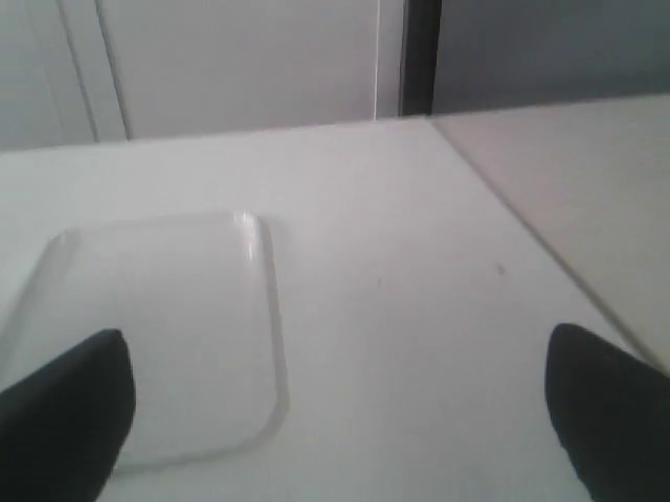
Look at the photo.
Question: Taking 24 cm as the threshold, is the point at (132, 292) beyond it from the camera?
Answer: yep

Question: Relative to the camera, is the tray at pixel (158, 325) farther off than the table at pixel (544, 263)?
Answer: nope

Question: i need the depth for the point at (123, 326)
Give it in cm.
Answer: 39.6 cm

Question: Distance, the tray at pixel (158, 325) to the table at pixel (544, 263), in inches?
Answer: 13.0 in

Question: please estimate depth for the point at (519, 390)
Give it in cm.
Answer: 34.1 cm

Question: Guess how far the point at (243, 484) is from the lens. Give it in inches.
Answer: 11.3 in

